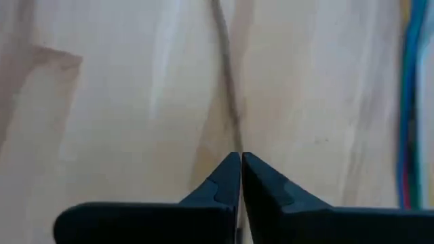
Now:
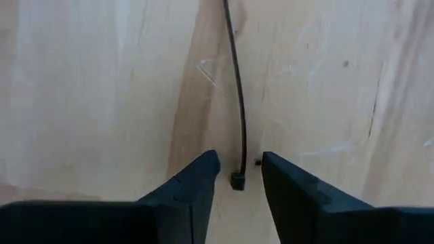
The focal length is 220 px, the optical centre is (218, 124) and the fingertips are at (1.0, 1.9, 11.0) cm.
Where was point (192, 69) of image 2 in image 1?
[205, 144]
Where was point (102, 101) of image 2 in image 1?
[132, 172]
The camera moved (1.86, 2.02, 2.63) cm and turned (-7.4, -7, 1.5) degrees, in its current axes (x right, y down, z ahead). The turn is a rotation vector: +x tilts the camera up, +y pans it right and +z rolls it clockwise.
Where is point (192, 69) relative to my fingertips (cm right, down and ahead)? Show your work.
Same point in image 1: (205, 144)
Lens distortion: small
Corrected for the turn = (205, 144) rotated by (7.4, 7, -1.5) degrees = (232, 115)
Shift in y = 115 − 69 = 46 px
Pixels from centre = 115 − 124 = -9 px
Depth = (focal length × move down − pixels from centre × move ahead) / shift = (220 × 2.02 − (-9) × 2.63) / 46 = (444.4 − (-23.67)) / 46 = 468.07 / 46 = 10.2 cm
Right of the camera = (x − centre x) × depth / focal length = (192 − 218) × 10.2 / 220 = -1.2 cm
Down from the camera = (y − centre y) × depth / focal length = (69 − 124) × 10.2 / 220 = -2.5 cm
From the fingertips = (right, down, depth) − fingertips = (-1.2, -2.5, 10.2) − (1.0, 1.9, 11.0) = (-2.2, -4.4, -0.8) cm
Is that point where the fingertips would close? no
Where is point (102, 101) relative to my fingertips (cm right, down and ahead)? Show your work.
Same point in image 1: (132, 172)
Lens distortion: small
Corrected for the turn = (132, 172) rotated by (7.4, 7, -1.5) degrees = (164, 143)
Shift in x = 164 − 102 = 62 px
Pixels from centre = 164 − 218 = -54 px
Depth = (focal length × move right − pixels from centre × move ahead) / shift = (220 × 1.86 − (-54) × 2.63) / 62 = (409.2 − (-142.02)) / 62 = 551.22 / 62 = 8.9 cm
Right of the camera = (x − centre x) × depth / focal length = (102 − 218) × 8.9 / 220 = -4.7 cm
Down from the camera = (y − centre y) × depth / focal length = (101 − 124) × 8.9 / 220 = -0.9 cm
From the fingertips = (right, down, depth) − fingertips = (-4.7, -0.9, 8.9) − (1.0, 1.9, 11.0) = (-5.7, -2.8, -2.1) cm
Is that point where the fingertips would close? no
